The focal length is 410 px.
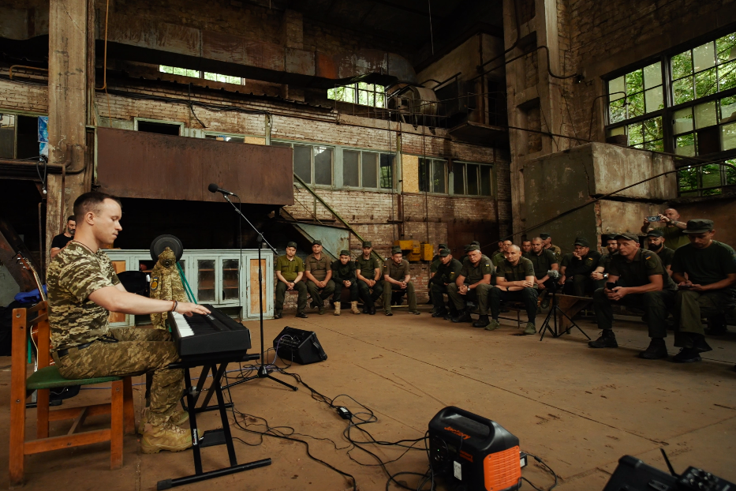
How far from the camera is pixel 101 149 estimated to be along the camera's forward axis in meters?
7.37

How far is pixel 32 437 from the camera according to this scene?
2.62 metres

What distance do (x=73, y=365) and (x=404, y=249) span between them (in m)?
10.2

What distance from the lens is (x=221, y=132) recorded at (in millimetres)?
10625

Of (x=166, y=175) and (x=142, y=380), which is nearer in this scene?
(x=142, y=380)

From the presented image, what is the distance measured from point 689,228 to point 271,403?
4.66 metres

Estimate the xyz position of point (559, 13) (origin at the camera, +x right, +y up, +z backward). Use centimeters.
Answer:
(559, 677, -1196)

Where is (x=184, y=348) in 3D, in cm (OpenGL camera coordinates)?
(-84, -48, -189)

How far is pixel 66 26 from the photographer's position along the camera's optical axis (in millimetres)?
6523

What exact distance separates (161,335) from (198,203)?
6.48 metres

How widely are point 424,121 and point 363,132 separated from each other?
2271mm

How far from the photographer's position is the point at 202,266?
7.28 metres

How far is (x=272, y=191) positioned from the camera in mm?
8688

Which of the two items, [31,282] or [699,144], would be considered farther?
[699,144]

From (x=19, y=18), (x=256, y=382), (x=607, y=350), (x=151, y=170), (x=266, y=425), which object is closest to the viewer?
(x=266, y=425)

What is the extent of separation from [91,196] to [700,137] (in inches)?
477

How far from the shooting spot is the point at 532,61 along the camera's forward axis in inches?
489

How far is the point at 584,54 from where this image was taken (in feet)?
38.7

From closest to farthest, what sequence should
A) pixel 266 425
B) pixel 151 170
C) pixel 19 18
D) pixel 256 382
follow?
pixel 266 425 < pixel 256 382 < pixel 151 170 < pixel 19 18

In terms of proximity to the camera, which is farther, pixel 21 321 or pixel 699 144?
pixel 699 144

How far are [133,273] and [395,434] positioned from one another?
4.36m

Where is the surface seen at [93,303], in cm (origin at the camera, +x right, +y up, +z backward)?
(-156, -33, -233)

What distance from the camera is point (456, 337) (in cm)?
576
